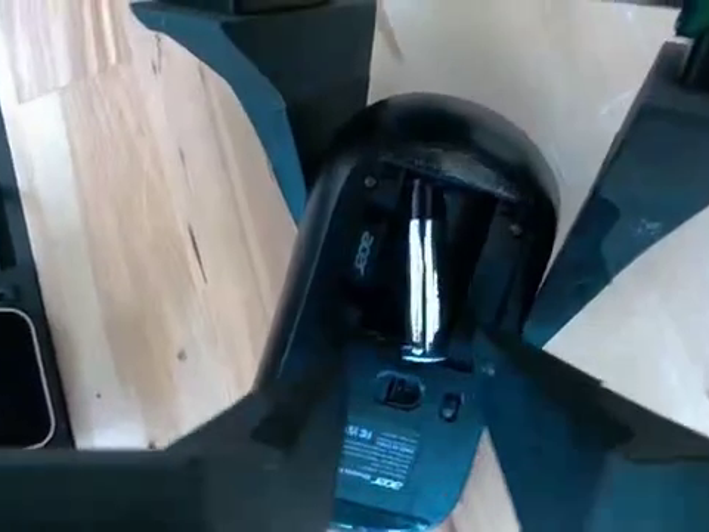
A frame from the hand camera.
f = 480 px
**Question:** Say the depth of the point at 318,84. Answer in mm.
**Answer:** 114

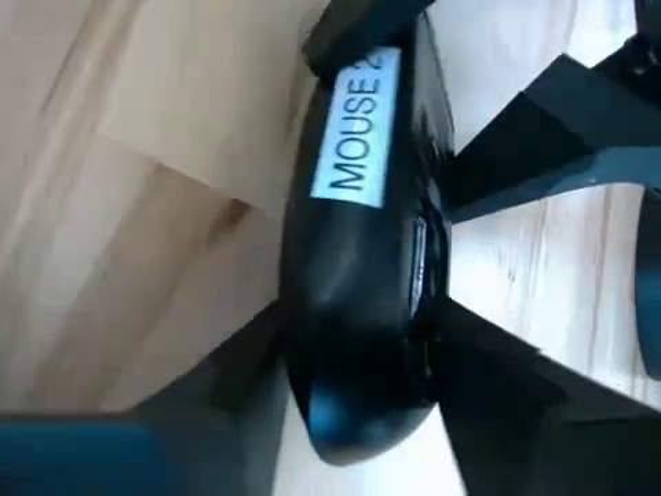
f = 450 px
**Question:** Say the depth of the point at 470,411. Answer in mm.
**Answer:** 85

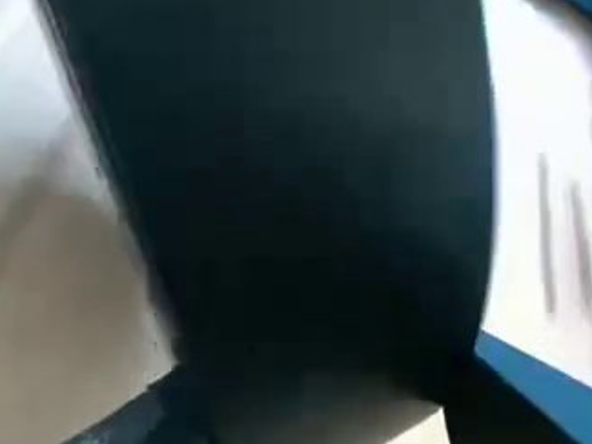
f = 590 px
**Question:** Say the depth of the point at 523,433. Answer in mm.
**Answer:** 70

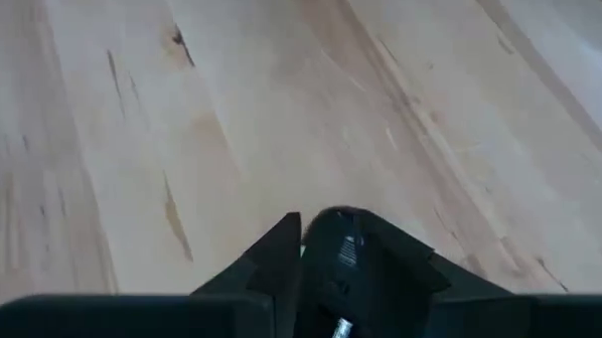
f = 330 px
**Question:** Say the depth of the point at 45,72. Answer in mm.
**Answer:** 238

